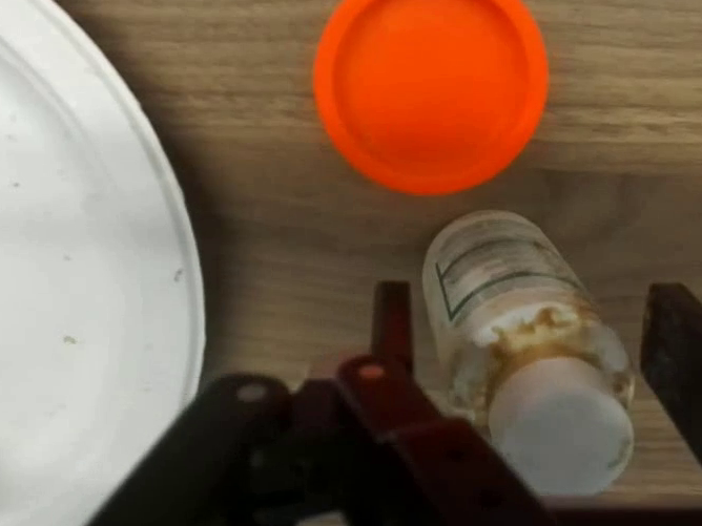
Find the distance between the white plate seen at (x=0, y=188) and the camera. Reply in plain English.
The distance between the lens and the white plate seen at (x=0, y=188) is 229 mm.
I'm trying to tell which is farther from the camera, the spot at (x=136, y=336) or the white-capped bottle seen at (x=516, y=334). Reply in plain English.
Between the spot at (x=136, y=336) and the white-capped bottle seen at (x=516, y=334), the greater distance from the camera belongs to the spot at (x=136, y=336).
Where along the depth axis is the cap seen at (x=563, y=429), counting from the camera? Reply in plain English.
The distance between the lens and the cap seen at (x=563, y=429) is 146 mm.
Taking depth into account, what's the distance between the white-capped bottle seen at (x=516, y=334) and the cap seen at (x=563, y=429)? Reply in plain English.
The segment joining the white-capped bottle seen at (x=516, y=334) and the cap seen at (x=563, y=429) has a length of 23 mm.
